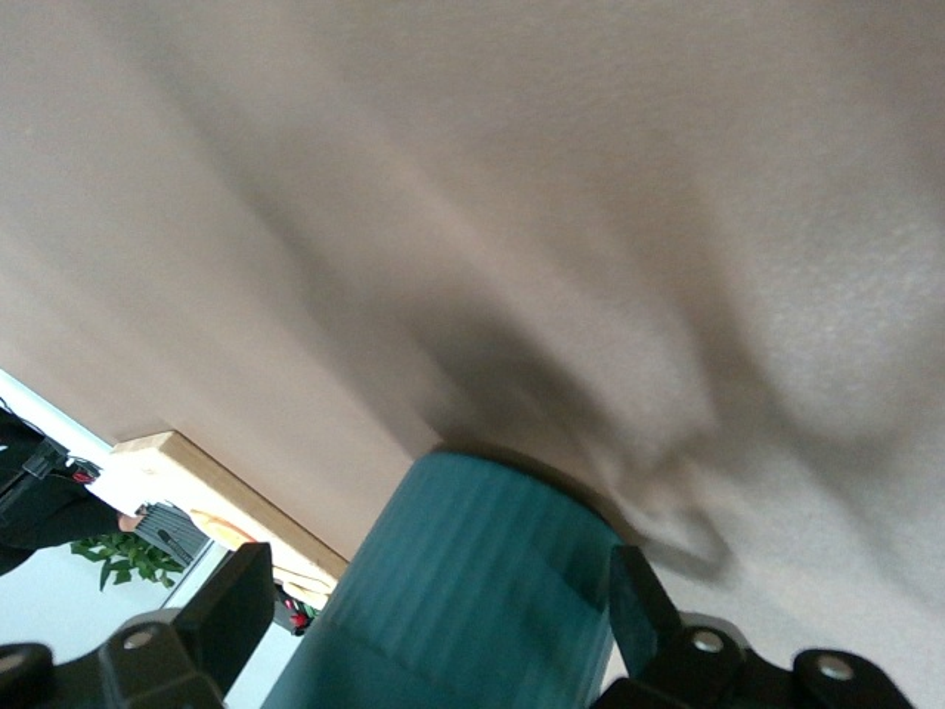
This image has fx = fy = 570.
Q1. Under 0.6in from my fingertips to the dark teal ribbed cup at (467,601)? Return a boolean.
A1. False

